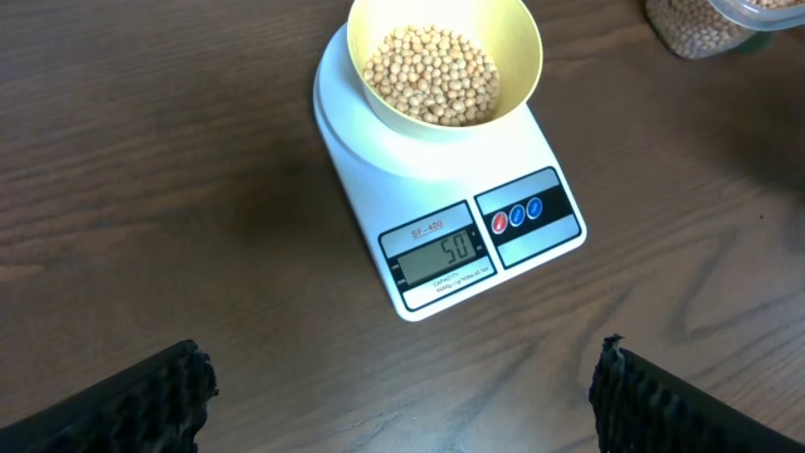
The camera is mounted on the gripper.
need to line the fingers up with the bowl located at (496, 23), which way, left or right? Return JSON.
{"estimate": "right"}
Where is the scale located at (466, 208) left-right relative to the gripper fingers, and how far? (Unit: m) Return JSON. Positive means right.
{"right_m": 0.041}
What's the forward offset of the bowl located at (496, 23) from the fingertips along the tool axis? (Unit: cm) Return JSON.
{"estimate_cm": 23.5}
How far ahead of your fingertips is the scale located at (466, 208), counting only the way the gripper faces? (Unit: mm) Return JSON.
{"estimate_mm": 187}
